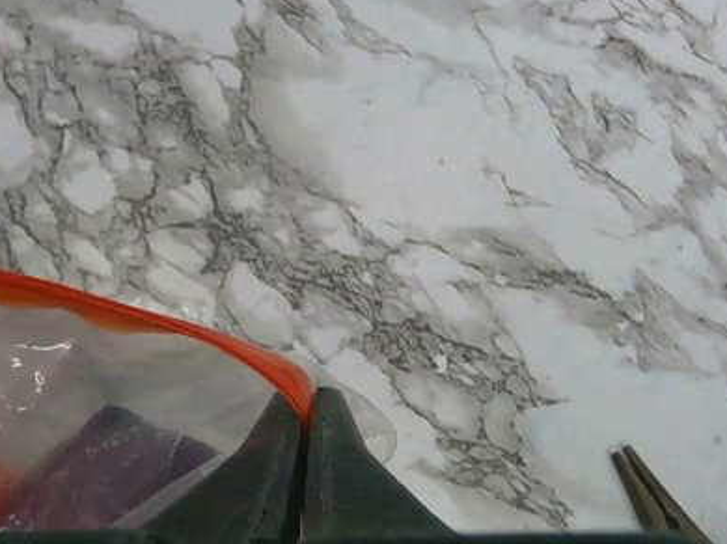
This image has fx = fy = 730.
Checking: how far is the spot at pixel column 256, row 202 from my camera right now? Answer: 12.9 inches
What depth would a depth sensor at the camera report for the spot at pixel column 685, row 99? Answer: 14.4 inches
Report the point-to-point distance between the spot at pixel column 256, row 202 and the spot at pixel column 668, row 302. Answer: 7.6 inches
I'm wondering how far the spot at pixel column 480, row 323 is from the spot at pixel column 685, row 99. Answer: 6.2 inches
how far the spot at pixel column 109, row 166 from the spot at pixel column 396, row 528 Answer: 11.1 inches
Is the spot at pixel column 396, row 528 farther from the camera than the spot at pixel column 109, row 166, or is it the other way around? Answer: the spot at pixel column 109, row 166
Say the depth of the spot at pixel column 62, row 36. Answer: 13.2 inches
